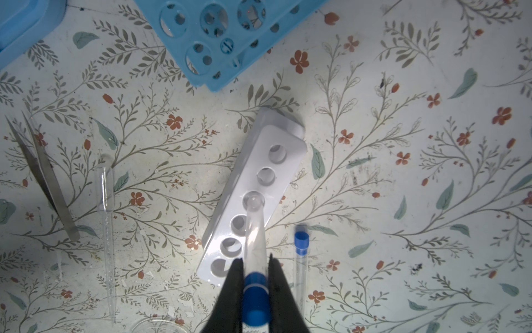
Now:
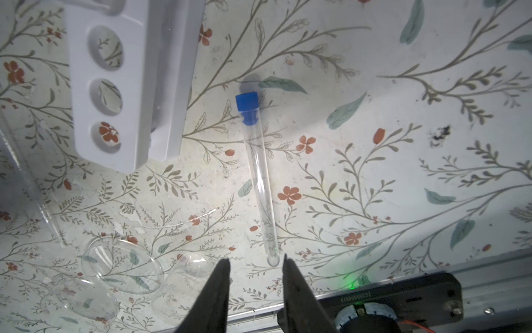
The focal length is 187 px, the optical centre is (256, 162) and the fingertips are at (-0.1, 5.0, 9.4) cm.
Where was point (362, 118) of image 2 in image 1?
[370, 254]
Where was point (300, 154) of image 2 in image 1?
[328, 270]
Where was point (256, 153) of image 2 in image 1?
[299, 268]
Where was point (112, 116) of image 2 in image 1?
[230, 257]
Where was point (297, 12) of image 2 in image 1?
[338, 196]
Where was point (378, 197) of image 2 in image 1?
[377, 302]
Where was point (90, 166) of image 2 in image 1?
[167, 263]
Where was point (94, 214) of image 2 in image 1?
[154, 298]
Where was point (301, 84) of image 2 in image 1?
[335, 231]
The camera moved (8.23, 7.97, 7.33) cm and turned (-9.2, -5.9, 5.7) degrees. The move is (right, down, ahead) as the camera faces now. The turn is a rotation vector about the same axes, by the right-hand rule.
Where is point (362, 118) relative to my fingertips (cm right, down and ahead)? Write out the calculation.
In image 1: (370, 254)
Lens distortion: small, but non-square pixels can throw off triangulation
Depth by eye ≈ 13.8 cm
Right of the camera ≈ 7.8 cm
Down from the camera ≈ -3.0 cm
Offset = (right, down, depth) − fingertips = (7.8, -3.0, 13.8) − (-0.1, 5.0, 9.4) = (7.9, -8.0, 4.4) cm
Between the fingers? no
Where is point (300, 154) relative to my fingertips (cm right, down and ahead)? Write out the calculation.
In image 1: (328, 270)
Lens distortion: small, but non-square pixels can throw off triangulation
Depth by eye ≈ 15.2 cm
Right of the camera = (x − centre x) × depth / focal length = (300 − 256) × 15.2 / 187 = 3.6 cm
Down from the camera = (y − centre y) × depth / focal length = (154 − 162) × 15.2 / 187 = -0.7 cm
Offset = (right, down, depth) − fingertips = (3.6, -0.7, 15.2) − (-0.1, 5.0, 9.4) = (3.7, -5.7, 5.8) cm
Between the fingers? no
